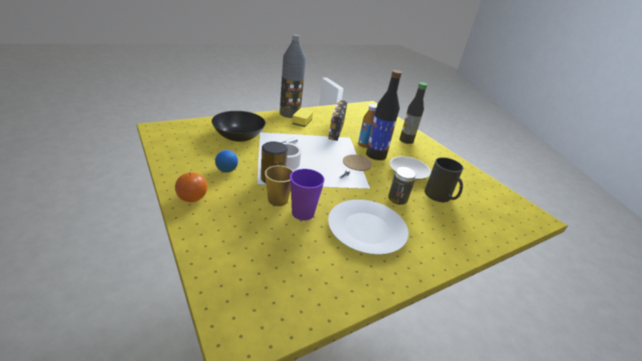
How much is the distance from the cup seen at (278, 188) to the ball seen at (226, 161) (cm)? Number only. 20
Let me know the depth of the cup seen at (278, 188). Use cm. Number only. 89
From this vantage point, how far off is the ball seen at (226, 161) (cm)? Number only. 99
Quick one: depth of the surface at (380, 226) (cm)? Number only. 91
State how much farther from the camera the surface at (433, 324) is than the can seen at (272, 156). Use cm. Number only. 66
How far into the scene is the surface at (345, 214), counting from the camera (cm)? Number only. 93
